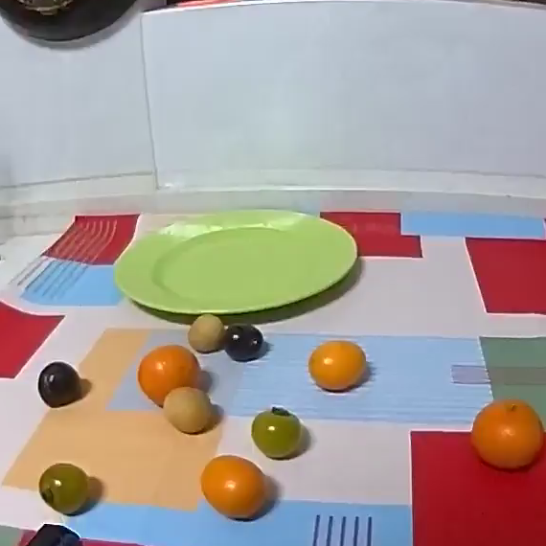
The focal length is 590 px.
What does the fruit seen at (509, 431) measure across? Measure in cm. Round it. Approx. 4 centimetres
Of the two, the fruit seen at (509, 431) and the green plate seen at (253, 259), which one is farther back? The green plate
